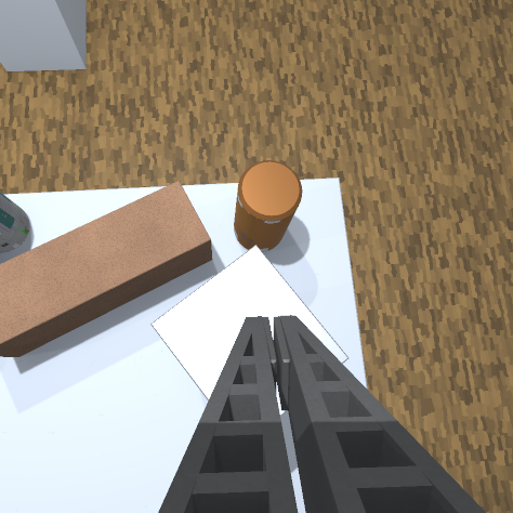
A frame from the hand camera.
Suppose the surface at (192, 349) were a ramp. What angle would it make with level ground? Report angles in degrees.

0

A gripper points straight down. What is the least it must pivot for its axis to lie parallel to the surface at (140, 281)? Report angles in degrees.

0

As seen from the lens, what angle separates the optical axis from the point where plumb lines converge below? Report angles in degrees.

16

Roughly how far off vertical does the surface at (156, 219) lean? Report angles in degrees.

90

